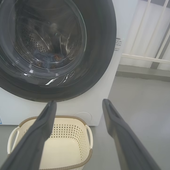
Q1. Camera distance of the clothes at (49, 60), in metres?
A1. around 0.453 metres

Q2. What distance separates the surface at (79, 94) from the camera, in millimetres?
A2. around 463 millimetres

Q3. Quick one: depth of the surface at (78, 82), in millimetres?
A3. around 435 millimetres

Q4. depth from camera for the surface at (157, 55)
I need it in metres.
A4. around 1.416 metres

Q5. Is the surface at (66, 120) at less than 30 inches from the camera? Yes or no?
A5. yes

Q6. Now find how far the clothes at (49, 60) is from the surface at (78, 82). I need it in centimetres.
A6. around 14.6 centimetres

